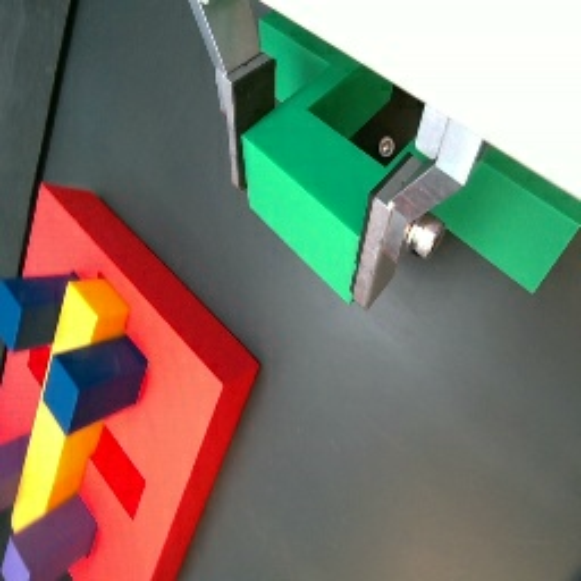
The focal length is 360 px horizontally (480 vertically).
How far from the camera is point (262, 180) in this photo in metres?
0.155

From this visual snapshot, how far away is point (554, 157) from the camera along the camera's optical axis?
6.3 cm

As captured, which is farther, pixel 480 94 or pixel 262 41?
pixel 262 41

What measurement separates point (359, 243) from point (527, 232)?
7.2cm

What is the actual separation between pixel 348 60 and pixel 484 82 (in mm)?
128

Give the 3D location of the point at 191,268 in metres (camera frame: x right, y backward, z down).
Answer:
(-0.082, -0.316, -0.016)

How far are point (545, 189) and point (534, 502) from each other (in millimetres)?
154

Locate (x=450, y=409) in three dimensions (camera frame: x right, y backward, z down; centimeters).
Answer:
(10.8, -22.9, 5.7)

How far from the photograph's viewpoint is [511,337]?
0.211m

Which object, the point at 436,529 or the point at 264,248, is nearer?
the point at 436,529

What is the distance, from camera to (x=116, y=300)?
279mm

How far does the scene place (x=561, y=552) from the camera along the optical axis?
8.12 inches

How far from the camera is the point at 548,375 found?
20.4 centimetres

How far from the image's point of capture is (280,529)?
291 millimetres

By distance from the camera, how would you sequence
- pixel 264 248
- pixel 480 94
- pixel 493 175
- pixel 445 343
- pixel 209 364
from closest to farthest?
pixel 480 94, pixel 493 175, pixel 445 343, pixel 209 364, pixel 264 248

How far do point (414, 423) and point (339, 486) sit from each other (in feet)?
0.225

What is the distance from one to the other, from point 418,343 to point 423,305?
0.020 meters

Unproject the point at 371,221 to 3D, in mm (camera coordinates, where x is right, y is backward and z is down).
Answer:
(28, -113, -17)

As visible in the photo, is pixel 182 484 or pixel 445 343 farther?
pixel 182 484

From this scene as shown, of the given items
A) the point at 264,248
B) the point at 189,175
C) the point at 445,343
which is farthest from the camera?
the point at 189,175

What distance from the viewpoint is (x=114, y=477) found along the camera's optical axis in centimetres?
31.4

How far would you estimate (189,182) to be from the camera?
1.025ft

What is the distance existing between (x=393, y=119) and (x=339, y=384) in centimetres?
14.2
